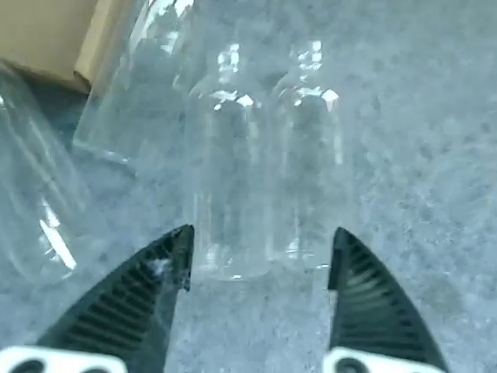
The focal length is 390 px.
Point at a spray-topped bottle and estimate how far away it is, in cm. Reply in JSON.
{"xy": [308, 159], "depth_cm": 21.7}
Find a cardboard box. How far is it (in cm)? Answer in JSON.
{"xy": [41, 13], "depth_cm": 20.1}
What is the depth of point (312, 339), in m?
0.214
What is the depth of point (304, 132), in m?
0.217
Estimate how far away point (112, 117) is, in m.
0.204
